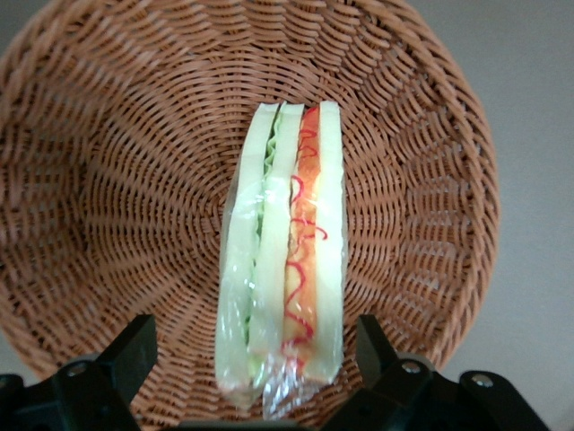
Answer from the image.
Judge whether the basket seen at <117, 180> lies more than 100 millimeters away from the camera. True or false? True.
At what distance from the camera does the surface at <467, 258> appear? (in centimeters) 20.9 centimeters.
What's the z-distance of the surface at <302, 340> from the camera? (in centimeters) 14.5 centimeters.
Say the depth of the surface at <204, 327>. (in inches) 10.0 inches.
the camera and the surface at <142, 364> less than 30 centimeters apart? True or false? True.
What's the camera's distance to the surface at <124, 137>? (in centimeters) 22.8 centimeters.
